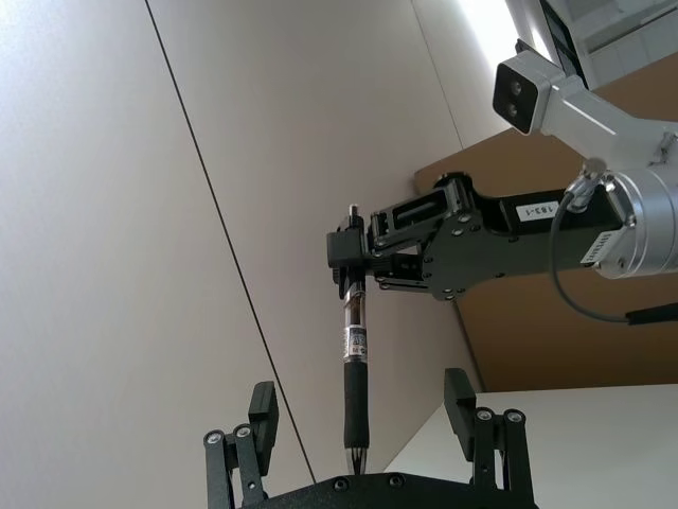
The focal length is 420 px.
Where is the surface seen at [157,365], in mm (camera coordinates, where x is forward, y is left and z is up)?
(512, 226, -144)

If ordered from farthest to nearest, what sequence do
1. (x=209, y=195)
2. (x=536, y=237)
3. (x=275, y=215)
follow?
(x=275, y=215) → (x=209, y=195) → (x=536, y=237)

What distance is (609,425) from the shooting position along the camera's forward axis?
681mm

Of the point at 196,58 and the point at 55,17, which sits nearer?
the point at 55,17

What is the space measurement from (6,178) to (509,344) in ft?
3.28

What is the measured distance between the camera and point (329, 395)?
708mm

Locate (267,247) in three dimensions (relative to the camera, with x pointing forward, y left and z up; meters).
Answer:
(0.688, 0.121, 0.001)

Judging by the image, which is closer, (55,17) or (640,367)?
(55,17)

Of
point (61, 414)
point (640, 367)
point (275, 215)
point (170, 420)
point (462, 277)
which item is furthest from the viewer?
point (640, 367)

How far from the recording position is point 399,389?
0.85 m

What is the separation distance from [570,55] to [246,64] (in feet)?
9.41

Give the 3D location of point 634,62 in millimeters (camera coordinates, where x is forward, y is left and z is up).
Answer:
(2882, -2044, 1296)

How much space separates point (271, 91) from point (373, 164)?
30.2 cm

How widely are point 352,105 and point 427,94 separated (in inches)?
17.58

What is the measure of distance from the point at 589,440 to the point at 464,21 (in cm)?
155.4

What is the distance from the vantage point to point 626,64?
2.91 meters

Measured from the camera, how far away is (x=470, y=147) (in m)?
0.98

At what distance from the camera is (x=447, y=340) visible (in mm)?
1023

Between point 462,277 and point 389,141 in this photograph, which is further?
point 389,141

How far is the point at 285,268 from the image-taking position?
70.8cm

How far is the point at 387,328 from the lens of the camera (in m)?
0.86

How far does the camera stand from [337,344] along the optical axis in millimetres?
752

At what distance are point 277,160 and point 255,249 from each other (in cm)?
18.0
